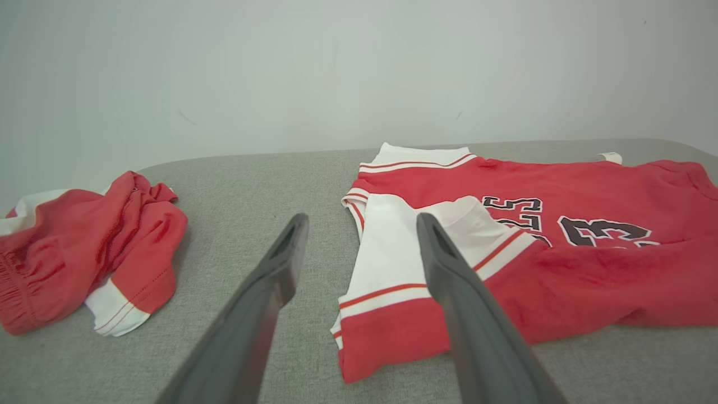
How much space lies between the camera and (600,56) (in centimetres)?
53.5

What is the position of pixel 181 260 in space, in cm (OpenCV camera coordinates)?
(-15.3, 5.8, 23.8)

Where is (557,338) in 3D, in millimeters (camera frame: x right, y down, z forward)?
(130, 93, 170)

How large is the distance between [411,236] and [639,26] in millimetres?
702

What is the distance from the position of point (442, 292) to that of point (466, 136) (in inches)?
23.33

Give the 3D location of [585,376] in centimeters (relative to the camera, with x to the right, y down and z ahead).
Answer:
(14.2, 11.3, 16.0)

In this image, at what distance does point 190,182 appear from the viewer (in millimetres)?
357

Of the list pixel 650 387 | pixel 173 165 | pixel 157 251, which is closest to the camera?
pixel 650 387

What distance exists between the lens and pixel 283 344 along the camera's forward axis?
0.178 meters

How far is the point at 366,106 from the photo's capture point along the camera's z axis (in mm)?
554

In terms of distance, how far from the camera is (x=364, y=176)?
323 millimetres

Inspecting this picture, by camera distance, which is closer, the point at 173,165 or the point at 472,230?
the point at 472,230

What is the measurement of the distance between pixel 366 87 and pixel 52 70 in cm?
57.8

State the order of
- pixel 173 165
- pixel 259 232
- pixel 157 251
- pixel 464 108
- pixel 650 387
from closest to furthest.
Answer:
pixel 650 387
pixel 157 251
pixel 259 232
pixel 173 165
pixel 464 108

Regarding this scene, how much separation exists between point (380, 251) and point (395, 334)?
0.066 m

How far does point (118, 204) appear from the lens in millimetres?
249

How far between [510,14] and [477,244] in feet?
1.641

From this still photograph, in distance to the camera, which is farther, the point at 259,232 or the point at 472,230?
the point at 259,232

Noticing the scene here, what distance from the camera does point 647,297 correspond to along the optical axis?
0.171m

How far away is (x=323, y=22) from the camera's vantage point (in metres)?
0.472

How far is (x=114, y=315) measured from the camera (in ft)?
0.593

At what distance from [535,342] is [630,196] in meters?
0.239

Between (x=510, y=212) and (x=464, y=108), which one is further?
(x=464, y=108)
